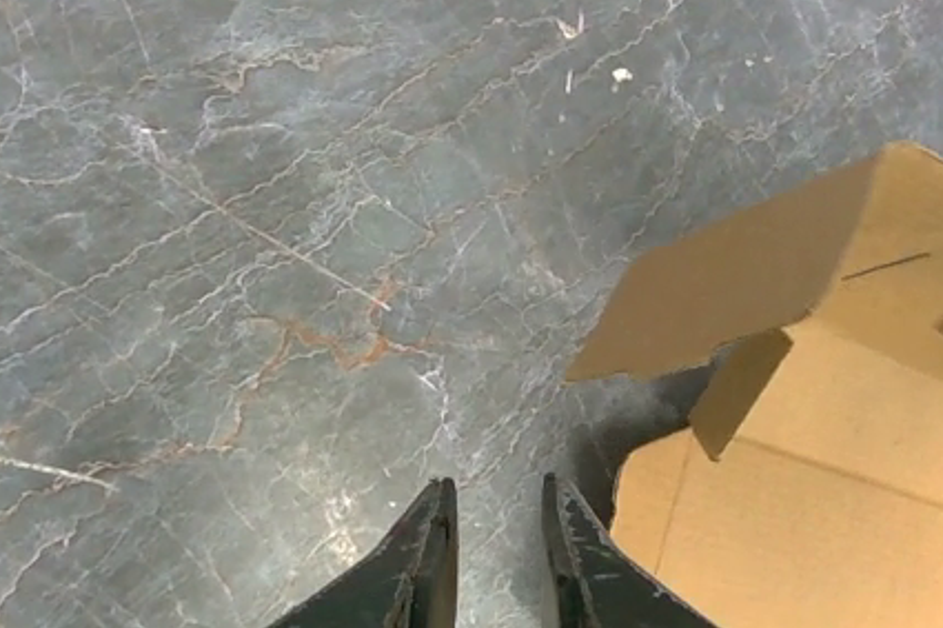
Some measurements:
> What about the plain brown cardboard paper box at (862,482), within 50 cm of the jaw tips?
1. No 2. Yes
2
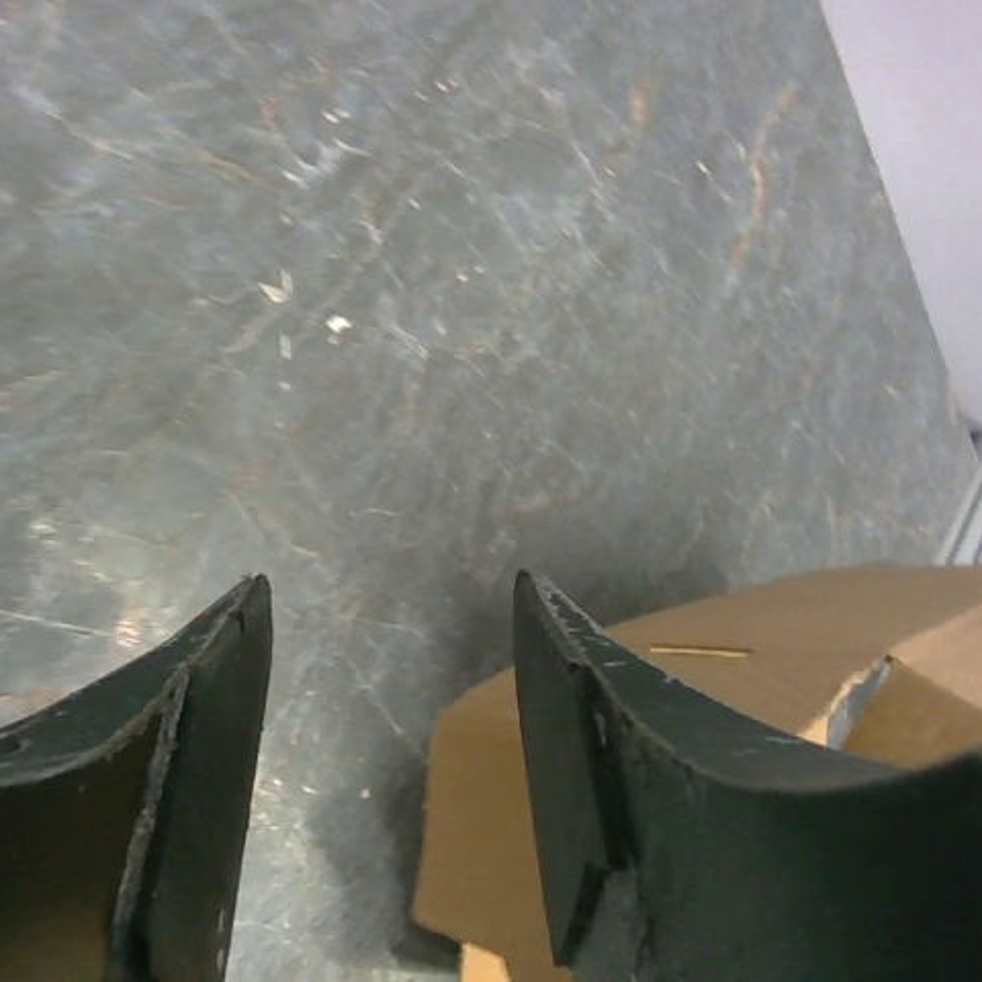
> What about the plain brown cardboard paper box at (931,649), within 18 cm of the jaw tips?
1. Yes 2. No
1
